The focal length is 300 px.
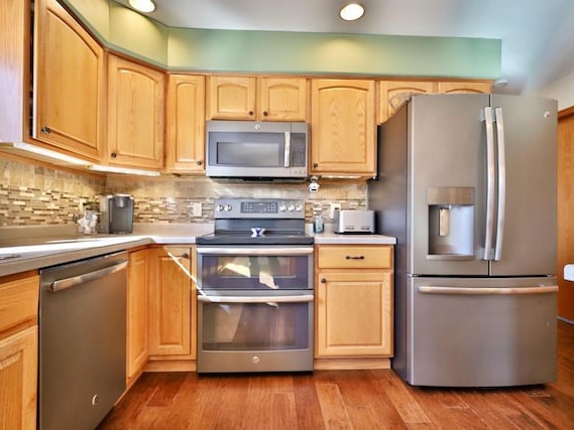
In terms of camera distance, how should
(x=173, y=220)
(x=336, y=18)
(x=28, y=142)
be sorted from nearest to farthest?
(x=28, y=142), (x=336, y=18), (x=173, y=220)

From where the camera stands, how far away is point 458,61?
2210mm

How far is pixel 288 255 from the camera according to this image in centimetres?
187

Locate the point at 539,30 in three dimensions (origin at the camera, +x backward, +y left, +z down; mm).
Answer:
(-2111, -1789, -1310)

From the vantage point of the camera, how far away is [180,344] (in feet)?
6.07

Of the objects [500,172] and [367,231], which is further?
[367,231]

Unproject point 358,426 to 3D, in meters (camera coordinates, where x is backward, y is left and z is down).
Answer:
(-1.44, -0.35, 1.03)

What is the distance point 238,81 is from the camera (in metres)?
2.17

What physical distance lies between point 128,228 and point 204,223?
21.9 inches

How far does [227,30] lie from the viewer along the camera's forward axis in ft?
7.01

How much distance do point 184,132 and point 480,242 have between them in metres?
2.05

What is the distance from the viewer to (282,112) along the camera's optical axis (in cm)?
219

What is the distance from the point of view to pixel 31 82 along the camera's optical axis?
4.25ft

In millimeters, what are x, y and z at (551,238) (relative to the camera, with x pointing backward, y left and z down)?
(-1712, -1520, 133)

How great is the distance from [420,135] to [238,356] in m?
1.72

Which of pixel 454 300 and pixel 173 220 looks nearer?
pixel 454 300

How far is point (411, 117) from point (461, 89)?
854 mm

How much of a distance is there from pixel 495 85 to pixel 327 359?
3137mm

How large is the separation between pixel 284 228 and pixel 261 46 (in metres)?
1.35

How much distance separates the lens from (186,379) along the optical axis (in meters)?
1.84

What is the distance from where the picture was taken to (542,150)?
171cm

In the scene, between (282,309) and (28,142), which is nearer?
(28,142)

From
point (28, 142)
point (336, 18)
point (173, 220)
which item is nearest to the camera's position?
point (28, 142)
